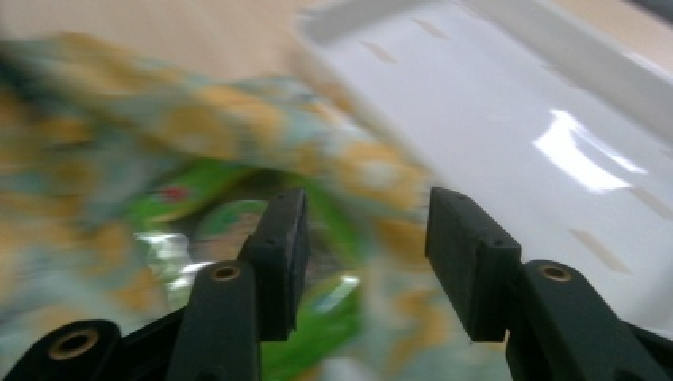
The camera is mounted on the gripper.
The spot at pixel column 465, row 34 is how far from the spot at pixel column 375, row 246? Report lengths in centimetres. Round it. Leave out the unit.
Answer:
25
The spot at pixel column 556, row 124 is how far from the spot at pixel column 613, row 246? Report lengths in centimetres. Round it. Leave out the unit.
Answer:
11
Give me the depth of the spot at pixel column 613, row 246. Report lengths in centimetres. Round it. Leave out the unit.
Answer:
23
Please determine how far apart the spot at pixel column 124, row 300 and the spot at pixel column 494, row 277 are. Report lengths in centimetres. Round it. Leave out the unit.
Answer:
21
